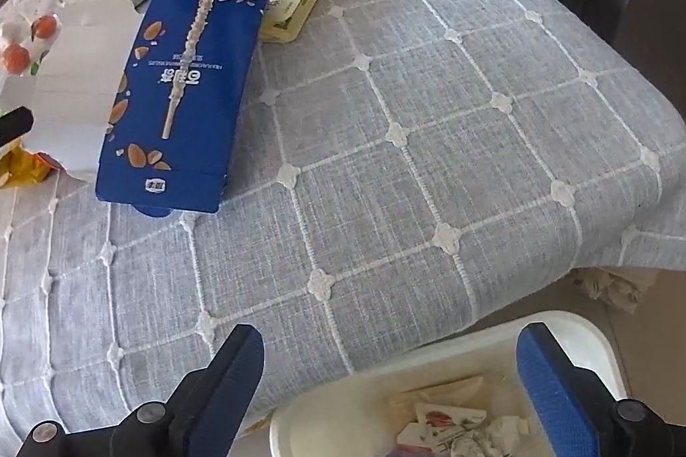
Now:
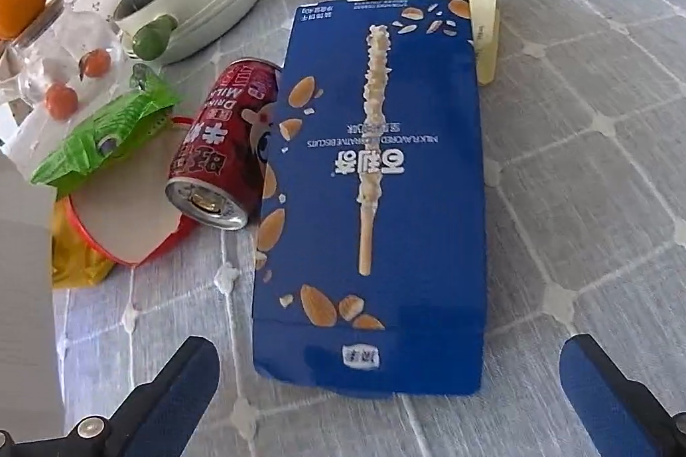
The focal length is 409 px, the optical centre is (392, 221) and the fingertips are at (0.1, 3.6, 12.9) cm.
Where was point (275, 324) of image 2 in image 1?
[111, 166]
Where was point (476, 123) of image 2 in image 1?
[248, 61]
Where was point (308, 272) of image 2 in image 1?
[135, 136]
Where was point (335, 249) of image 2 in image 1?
[152, 124]
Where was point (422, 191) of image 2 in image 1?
[206, 95]
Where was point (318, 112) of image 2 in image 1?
[159, 44]
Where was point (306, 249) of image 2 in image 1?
[136, 123]
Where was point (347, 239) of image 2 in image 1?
[160, 118]
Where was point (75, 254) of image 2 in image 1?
[23, 163]
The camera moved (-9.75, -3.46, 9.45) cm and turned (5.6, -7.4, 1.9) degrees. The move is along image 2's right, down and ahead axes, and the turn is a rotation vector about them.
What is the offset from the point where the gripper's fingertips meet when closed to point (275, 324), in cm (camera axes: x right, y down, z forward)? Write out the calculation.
Same point in image 1: (111, 166)
Lens distortion: too large to triangulate
Depth by eye ≈ 13.4 cm
Right of the camera ≈ -4.0 cm
Down from the camera ≈ 3.6 cm
From the fingertips = (right, down, depth) - fingertips = (-4.0, 3.6, 13.4) - (0.1, 3.6, 12.9) = (-4.1, 0.0, 0.5) cm
Would closing now pinch that exact spot? maybe
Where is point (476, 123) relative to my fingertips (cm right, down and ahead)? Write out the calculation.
Same point in image 1: (248, 61)
Lens distortion: too large to triangulate
Depth by eye ≈ 15.7 cm
Right of the camera ≈ 3.3 cm
Down from the camera ≈ -3.9 cm
From the fingertips = (right, down, depth) - fingertips = (3.3, -3.9, 15.7) - (0.1, 3.6, 12.9) = (3.2, -7.5, 2.8) cm
Would closing now pinch that exact spot? no
